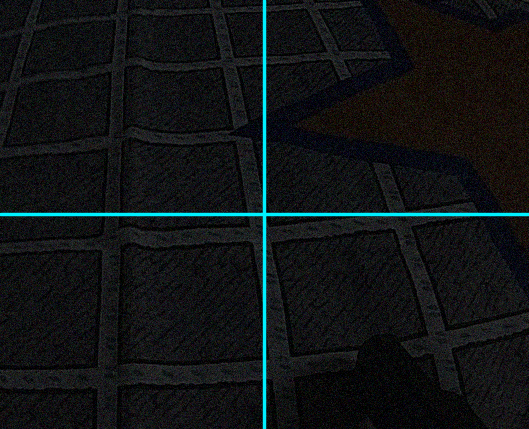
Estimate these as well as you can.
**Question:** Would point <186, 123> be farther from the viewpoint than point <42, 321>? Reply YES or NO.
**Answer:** YES.

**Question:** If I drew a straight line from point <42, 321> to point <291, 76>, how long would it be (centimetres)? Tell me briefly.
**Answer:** Measured point to point, point <42, 321> and point <291, 76> are 12.2 centimetres apart.

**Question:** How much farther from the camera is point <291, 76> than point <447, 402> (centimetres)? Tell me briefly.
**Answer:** Depth-wise, point <291, 76> exceeds point <447, 402> by 9.7 centimetres.

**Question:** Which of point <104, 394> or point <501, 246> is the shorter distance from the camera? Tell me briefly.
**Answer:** Depth-wise, of point <104, 394> and point <501, 246>, the nearer is point <104, 394>.

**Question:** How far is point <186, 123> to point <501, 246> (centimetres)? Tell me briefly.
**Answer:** From point <186, 123> to point <501, 246> it is 11.0 centimetres.

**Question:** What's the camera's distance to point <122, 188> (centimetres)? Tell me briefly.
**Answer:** From the viewpoint of this photo, point <122, 188> is 14.5 centimetres away.

